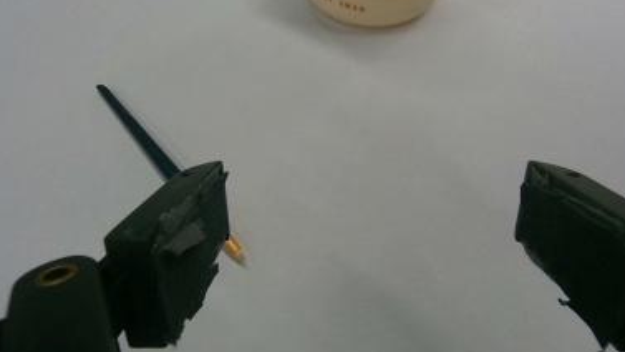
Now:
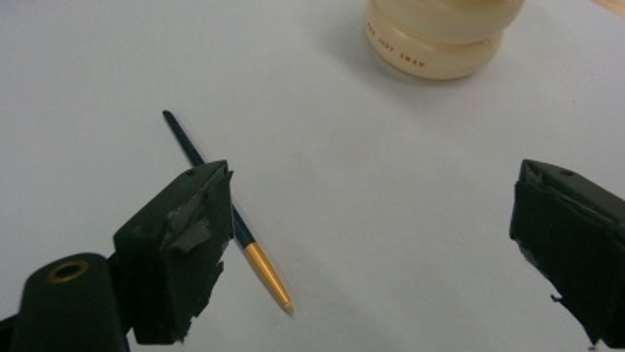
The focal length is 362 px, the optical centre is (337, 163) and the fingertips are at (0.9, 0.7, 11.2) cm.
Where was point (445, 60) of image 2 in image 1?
[388, 3]
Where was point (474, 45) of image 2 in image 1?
out of view
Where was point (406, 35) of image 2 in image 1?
out of view
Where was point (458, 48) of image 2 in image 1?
out of view
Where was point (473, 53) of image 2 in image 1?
out of view
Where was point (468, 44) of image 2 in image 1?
out of view
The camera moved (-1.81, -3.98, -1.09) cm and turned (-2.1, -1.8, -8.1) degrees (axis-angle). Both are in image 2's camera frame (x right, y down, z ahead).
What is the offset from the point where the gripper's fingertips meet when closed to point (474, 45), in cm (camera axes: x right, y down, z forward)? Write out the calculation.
Same point in image 1: out of view, so can't triangulate
Depth ≈ 23.9 cm
Right of the camera = (x − centre x) × depth ÷ focal length = (474 − 337) × 23.9 ÷ 362 = 9.0 cm
Down from the camera = (y − centre y) × depth ÷ focal length = (45 − 163) × 23.9 ÷ 362 = -7.8 cm
Offset = (right, down, depth) − fingertips = (9.0, -7.8, 23.9) − (0.9, 0.7, 11.2) = (8.1, -8.5, 12.7) cm
Between the fingers? no
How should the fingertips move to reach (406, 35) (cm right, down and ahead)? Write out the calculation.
Same point in image 1: out of view, so can't triangulate
Depth ≈ 23.8 cm
Right of the camera = (x − centre x) × depth ÷ focal length = (406 − 337) × 23.8 ÷ 362 = 4.5 cm
Down from the camera = (y − centre y) × depth ÷ focal length = (35 − 163) × 23.8 ÷ 362 = -8.4 cm
Offset = (right, down, depth) − fingertips = (4.5, -8.4, 23.8) − (0.9, 0.7, 11.2) = (3.6, -9.1, 12.6) cm
Between the fingers? no
